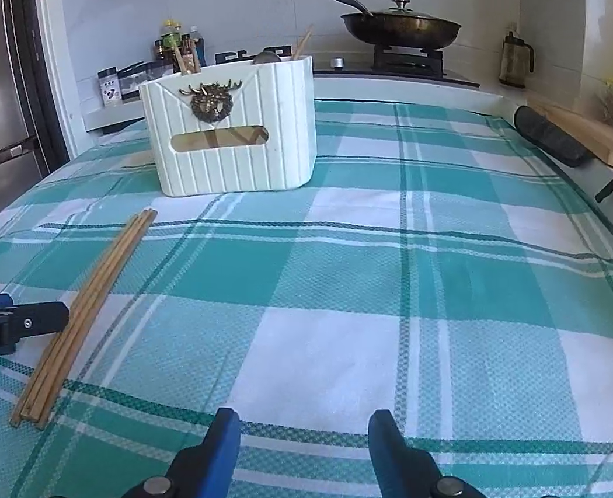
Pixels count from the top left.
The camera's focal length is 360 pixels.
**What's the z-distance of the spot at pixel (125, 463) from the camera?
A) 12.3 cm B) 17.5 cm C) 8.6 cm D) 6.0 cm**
A)

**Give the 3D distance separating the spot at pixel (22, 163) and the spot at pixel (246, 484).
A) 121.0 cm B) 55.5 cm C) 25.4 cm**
A)

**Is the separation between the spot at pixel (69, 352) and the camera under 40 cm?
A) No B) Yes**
B)

